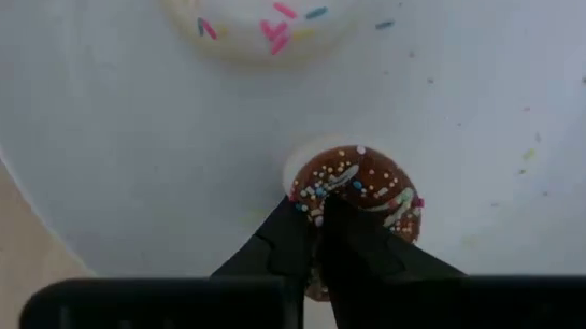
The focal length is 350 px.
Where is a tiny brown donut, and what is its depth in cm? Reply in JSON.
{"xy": [352, 172], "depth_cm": 9.3}
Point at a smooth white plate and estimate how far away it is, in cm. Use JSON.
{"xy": [146, 136], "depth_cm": 8.9}
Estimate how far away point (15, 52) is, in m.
0.07
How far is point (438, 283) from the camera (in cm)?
4.0
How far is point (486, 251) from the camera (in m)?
0.12
